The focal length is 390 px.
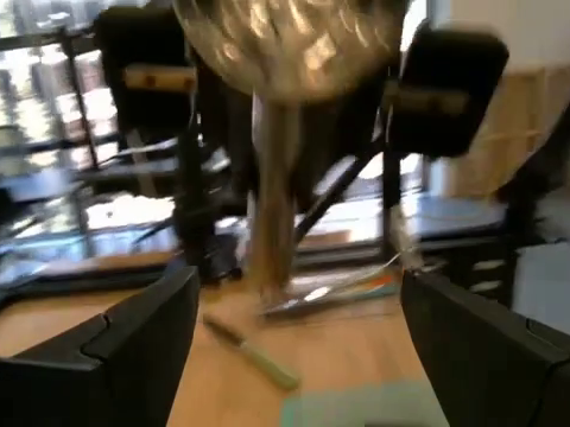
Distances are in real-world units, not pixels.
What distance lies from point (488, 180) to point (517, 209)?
298.7cm

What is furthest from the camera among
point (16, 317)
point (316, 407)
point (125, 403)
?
point (16, 317)

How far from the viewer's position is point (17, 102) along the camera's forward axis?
3.09m

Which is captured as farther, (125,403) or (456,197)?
(456,197)

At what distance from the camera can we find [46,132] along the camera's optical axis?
317.4 centimetres

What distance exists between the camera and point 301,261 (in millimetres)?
724

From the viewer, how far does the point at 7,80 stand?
119.40 inches

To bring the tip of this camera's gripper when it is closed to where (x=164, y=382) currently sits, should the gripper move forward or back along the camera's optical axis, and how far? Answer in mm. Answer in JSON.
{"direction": "back", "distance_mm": 30}

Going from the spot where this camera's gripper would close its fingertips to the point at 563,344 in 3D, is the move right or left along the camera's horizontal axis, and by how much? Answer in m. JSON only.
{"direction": "right", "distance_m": 0.043}

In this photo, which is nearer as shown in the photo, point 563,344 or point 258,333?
point 563,344

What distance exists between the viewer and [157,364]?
0.08 meters

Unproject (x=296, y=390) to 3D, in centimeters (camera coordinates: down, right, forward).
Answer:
(20.8, 1.3, 44.9)

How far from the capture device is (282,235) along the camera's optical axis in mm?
146

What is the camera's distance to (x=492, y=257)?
727mm

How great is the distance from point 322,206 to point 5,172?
9.275 ft

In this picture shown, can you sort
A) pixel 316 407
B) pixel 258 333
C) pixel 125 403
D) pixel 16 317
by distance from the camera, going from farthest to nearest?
pixel 16 317 → pixel 258 333 → pixel 316 407 → pixel 125 403

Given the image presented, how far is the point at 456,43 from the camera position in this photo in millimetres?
176

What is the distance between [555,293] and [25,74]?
4.00m

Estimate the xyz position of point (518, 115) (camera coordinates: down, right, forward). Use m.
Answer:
(-0.795, 1.886, 3.207)

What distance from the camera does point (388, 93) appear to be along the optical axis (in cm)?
18.4

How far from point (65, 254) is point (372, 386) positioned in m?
3.18

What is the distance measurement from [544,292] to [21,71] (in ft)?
13.07

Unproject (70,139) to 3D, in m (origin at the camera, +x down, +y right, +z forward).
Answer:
(-0.644, -1.859, 3.216)

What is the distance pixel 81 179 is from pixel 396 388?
999 millimetres

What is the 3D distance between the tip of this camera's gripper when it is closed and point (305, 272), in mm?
615

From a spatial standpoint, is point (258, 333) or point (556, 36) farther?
point (556, 36)

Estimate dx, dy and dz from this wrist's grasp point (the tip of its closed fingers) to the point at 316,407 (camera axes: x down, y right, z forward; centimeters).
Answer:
(18.7, 2.9, 29.9)
